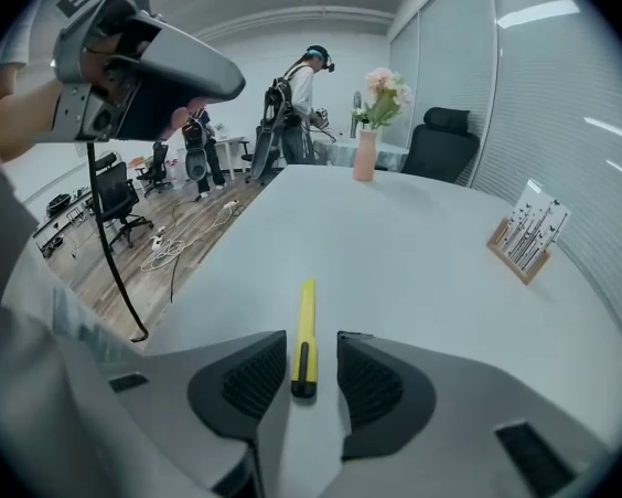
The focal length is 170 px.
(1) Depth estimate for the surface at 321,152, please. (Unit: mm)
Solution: approximately 1451 millimeters
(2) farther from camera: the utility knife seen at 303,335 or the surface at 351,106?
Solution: the surface at 351,106
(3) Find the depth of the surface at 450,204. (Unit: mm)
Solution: approximately 351 millimeters
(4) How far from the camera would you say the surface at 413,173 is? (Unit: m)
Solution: approximately 1.091 meters
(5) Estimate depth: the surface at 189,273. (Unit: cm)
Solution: approximately 121.7 centimeters
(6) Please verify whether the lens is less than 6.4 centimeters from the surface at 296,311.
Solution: no
